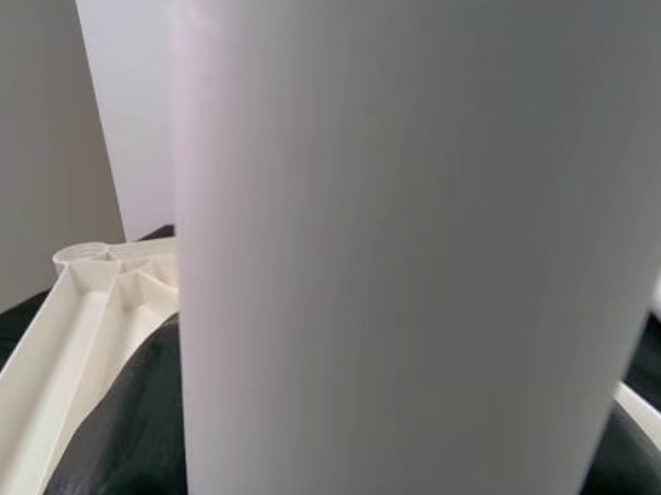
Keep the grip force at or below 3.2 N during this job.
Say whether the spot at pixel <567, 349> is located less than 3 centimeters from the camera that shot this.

No.

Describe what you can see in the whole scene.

A large, smooth grey object fills most of the view, very close to the camera. Behind it on the left is a cream plastic piece with raised ribs and a round corner, with dark shapes around it near the bottom. The background is plain, in light and darker grey.

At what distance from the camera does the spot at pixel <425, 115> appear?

The distance between the lens and the spot at pixel <425, 115> is 4 centimeters.

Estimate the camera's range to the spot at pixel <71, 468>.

The distance between the lens and the spot at pixel <71, 468> is 6 centimeters.

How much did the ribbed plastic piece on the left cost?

I can't tell its price from the photo.

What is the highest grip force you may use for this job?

The highest grip force allowed is 3.2 N.

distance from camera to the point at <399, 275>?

The estimated depth of the point at <399, 275> from the camera is 5 centimeters.

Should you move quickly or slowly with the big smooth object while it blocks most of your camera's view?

Slowly

